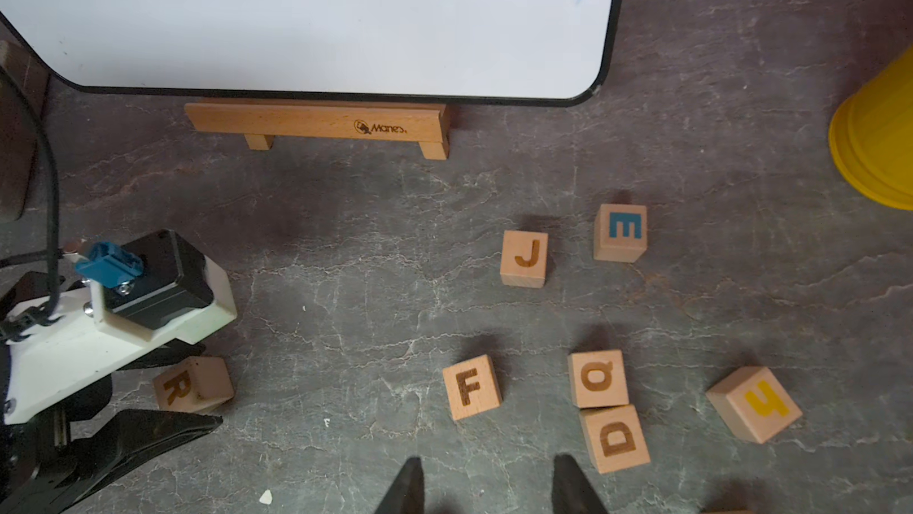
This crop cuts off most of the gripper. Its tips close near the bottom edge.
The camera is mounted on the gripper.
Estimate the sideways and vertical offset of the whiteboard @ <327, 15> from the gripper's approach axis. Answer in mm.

You'd move 98 millimetres to the left and 112 millimetres up.

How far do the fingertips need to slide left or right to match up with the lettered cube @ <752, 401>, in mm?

Probably 149 millimetres to the right.

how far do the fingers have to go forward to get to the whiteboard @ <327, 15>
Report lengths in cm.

Close to 20.7 centimetres.

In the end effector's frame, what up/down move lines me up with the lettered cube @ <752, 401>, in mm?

Move 71 millimetres down.

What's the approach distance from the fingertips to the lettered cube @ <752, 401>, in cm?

Something like 9.8 centimetres.

